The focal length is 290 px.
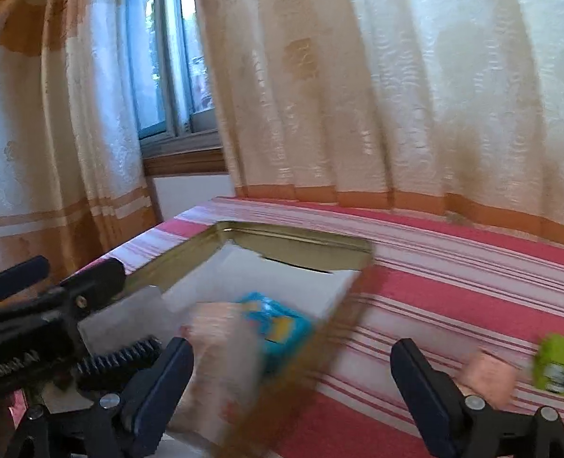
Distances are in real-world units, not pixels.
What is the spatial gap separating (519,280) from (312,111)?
38.6cm

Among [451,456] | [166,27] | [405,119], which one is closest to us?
[451,456]

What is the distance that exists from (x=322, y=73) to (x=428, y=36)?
17.6cm

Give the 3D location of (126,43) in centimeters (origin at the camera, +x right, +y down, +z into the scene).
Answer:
(-49.5, -61.0, 69.5)

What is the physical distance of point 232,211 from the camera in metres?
0.54

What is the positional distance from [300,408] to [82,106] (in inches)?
41.56

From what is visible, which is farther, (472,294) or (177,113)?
(177,113)

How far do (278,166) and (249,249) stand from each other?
0.24 m

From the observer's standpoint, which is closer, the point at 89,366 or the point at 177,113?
the point at 89,366

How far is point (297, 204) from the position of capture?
20.96 inches

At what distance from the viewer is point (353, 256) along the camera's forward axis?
0.872ft

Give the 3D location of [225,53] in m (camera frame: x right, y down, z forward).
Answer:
(-0.108, -0.340, 0.478)

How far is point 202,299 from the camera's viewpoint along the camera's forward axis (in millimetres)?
278

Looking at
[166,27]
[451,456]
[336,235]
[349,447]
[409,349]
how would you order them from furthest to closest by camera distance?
[166,27]
[336,235]
[349,447]
[409,349]
[451,456]

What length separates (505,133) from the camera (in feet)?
0.93

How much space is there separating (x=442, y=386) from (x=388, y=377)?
11.9 cm

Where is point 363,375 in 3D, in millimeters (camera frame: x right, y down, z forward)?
(57, 101, 178)

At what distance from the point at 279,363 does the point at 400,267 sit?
0.637 ft

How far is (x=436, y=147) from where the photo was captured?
0.36 metres

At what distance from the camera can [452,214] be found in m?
0.39

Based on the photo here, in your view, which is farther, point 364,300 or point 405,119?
point 405,119

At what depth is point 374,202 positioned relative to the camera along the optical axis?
1.485 feet

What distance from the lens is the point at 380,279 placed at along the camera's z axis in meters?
0.28
